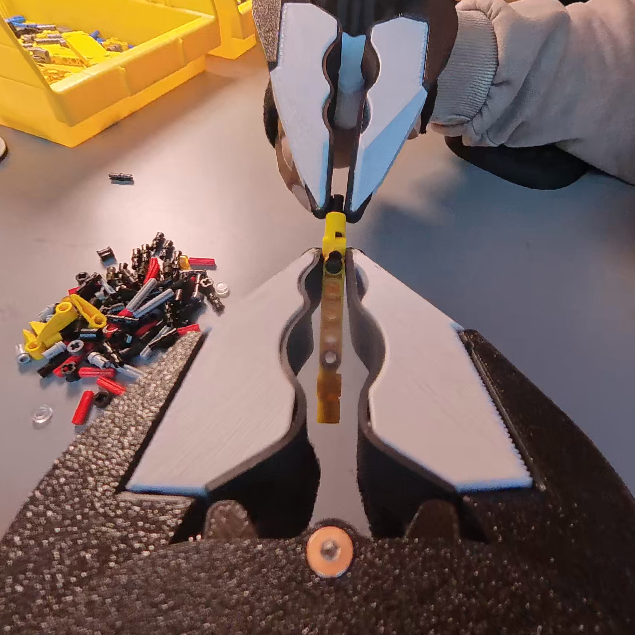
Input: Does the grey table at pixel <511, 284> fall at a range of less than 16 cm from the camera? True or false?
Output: false
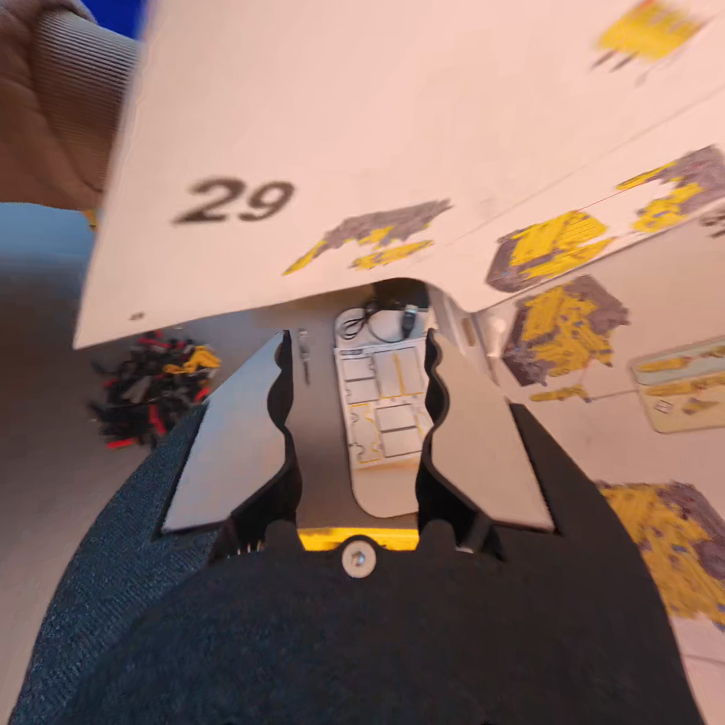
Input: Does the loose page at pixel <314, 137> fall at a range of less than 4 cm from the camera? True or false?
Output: false
